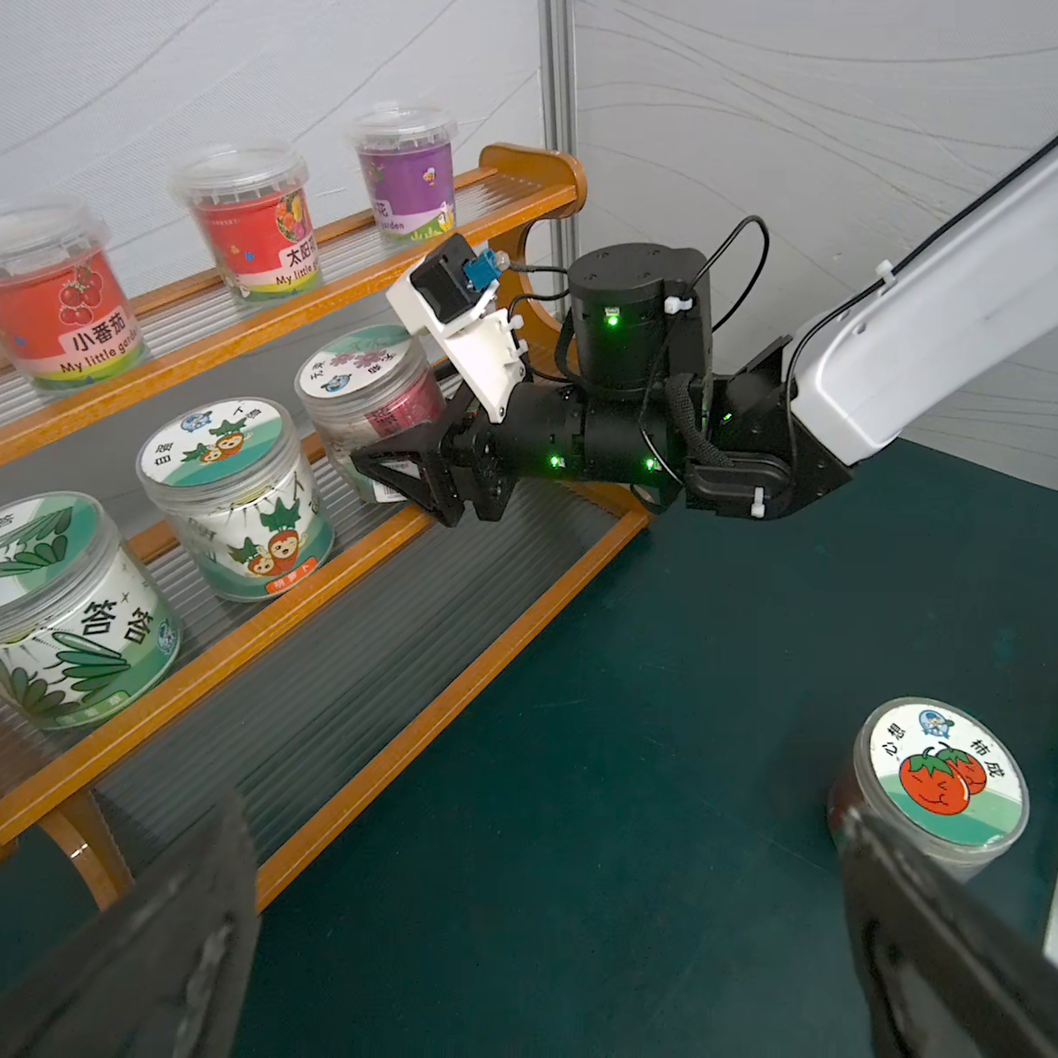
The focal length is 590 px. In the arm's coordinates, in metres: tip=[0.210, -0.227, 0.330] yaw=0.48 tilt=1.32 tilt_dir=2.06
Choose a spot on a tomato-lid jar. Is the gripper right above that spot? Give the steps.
Tomato-lid jar: at (935, 779)
Spot straight below the gripper: below the image
Gap right in the image ≈ 0.199 m
Gap up in the image ≈ 0.115 m
Image right, in the arm's axes = (cos(yaw), sin(yaw)) = (cos(0.48), sin(0.48)) = (0.887, 0.462)
Image up, in the arm's axes = (-sin(yaw), cos(yaw)) = (-0.462, 0.887)
Move = gap right · image right + gap up · image up = 0.199 · (0.887, 0.462) + 0.115 · (-0.462, 0.887) = (0.123, 0.194) m
Goal = tip + move = (0.210, -0.227) + (0.123, 0.194) = (0.333, -0.033) m
Distance to move = √(0.123² + 0.194²) = 0.230 m
Lined up (within 0.02 m)? 0.230 ≥ 0.02, so no
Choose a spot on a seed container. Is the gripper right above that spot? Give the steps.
Seed container: at (369, 384)
Spot straight below the gripper: below the image
Gap right in the image ≈ -0.109 m
Gap up in the image ≈ 0.269 m
Image right, in the arm's axes = (cos(yaw), sin(yaw)) = (cos(0.48), sin(0.48)) = (0.887, 0.462)
Image up, in the arm's axes = (-sin(yaw), cos(yaw)) = (-0.462, 0.887)
Move = gap right · image right + gap up · image up = -0.109 · (0.887, 0.462) + 0.269 · (-0.462, 0.887) = (-0.221, 0.188) m
Goal = tip + move = (0.210, -0.227) + (-0.221, 0.188) = (-0.011, -0.039) m
Distance to move = √((-0.221)² + 0.188²) = 0.290 m
Lined up (within 0.02 m)? 0.290 ≥ 0.02, so no
